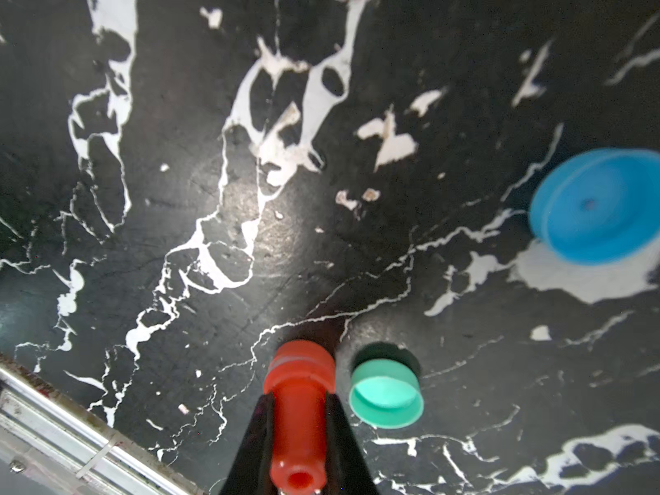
From where this photo was taken, how far away is the green cap at (x=386, y=399)? Reply in plain English.

4.2 inches, roughly.

What's the z-distance of pixel (x=83, y=271) from the camera? Reply in plain English.

Maybe 3.9 inches.

Depth check: which is nearer the camera, the metal rail at (x=48, y=411) or the red stamp at (x=299, y=368)? Reply in plain English.

It's the red stamp.

Report the depth value at the blue cap at (x=606, y=210). Reply in plain English.

Roughly 3.0 inches from the viewpoint.

what depth is the black marble table at (x=220, y=214) at
Reply in plain English.

About 3.4 inches.

Roughly how far is pixel (x=81, y=135) from the red stamp at (x=299, y=368) in the actual scene? Reply in plain English.

About 3.8 inches.

